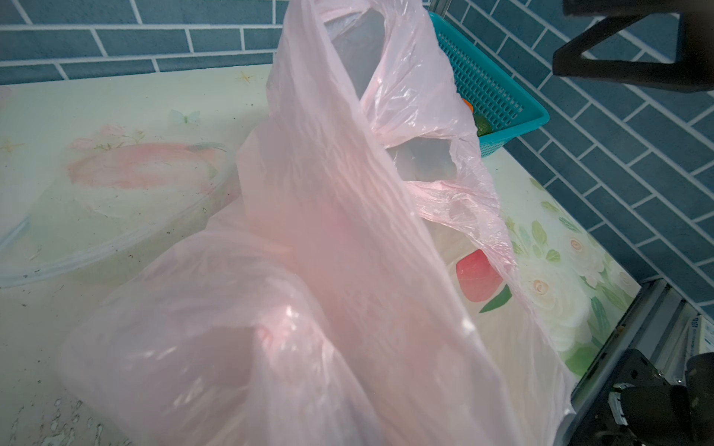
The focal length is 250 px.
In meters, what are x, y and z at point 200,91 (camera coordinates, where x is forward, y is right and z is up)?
(0.415, -0.246, 0.233)

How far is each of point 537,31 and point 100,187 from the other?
79.0cm

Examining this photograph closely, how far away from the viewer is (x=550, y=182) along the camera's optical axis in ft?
1.886

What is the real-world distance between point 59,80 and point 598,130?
926 millimetres

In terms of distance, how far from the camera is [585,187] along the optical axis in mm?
528

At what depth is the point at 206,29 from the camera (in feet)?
1.431

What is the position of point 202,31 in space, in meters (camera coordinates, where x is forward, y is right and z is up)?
(0.435, -0.254, 0.341)

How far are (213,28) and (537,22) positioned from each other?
62.4 cm

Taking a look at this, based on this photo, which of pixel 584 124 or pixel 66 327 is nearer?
pixel 66 327

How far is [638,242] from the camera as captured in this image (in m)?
0.488

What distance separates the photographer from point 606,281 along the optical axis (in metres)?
0.444

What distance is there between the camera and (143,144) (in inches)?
13.49

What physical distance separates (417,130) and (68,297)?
0.346 meters

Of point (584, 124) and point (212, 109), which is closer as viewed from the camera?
point (212, 109)

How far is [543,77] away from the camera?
52.3 centimetres

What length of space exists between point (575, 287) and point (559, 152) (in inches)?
11.51

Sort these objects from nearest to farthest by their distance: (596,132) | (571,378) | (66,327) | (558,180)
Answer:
(66,327) → (571,378) → (596,132) → (558,180)

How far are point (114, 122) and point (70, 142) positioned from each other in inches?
2.21

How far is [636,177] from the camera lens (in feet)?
1.516

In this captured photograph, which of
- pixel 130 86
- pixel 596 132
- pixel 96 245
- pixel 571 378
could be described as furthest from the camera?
pixel 596 132

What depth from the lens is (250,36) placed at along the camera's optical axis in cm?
48.0

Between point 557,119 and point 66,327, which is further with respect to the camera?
point 557,119

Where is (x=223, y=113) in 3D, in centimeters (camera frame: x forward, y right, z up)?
(40.5, -20.3, 19.4)
